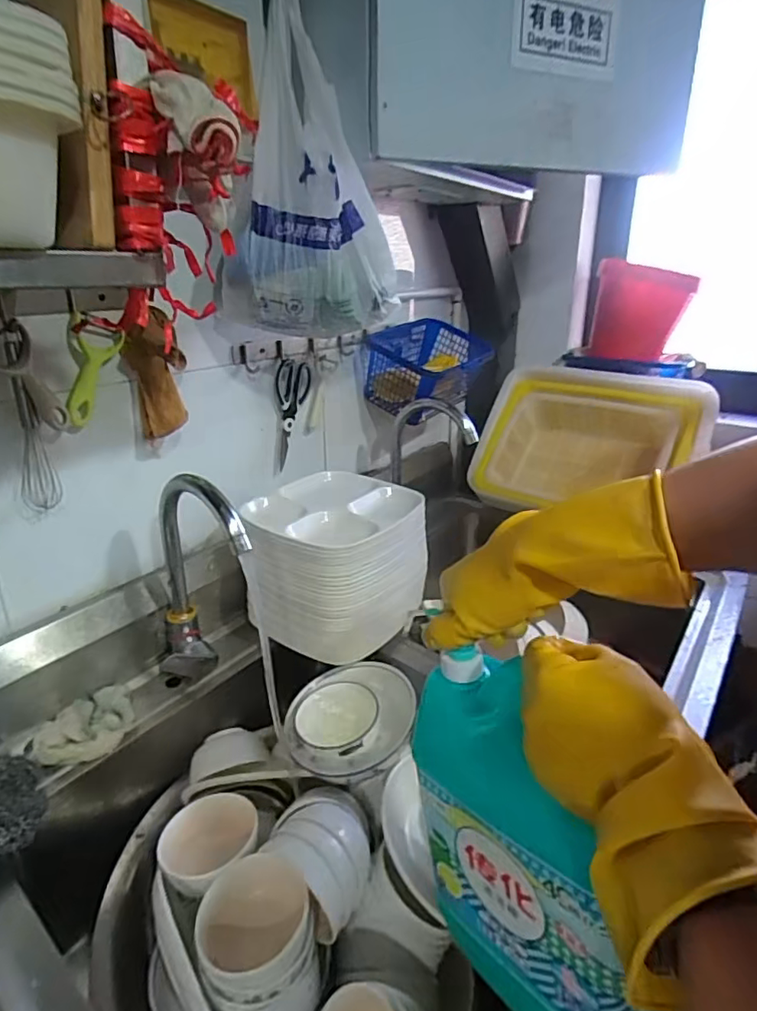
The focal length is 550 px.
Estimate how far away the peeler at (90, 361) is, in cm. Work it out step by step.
Opposite edges: (101, 319), (67, 428)
True size: about 14.4 cm
Size in pixels = sqrt((101 - 67)^2 + (428 - 319)^2) = 114 px
Depth = focal length * true size / size in pixels = 550 * 14.4 / 114 = 69.5 cm
